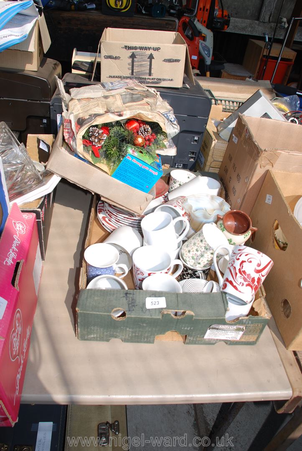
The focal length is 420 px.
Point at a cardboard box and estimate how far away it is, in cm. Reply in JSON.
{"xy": [163, 318], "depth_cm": 82.6}
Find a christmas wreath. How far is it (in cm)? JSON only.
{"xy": [123, 141], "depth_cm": 101.9}
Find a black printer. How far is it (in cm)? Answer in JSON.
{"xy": [183, 110], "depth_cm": 123.5}
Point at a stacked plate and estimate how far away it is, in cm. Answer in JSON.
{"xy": [116, 217], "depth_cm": 106.3}
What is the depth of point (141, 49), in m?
1.147
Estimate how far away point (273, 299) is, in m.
0.961
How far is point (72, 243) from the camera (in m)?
1.080
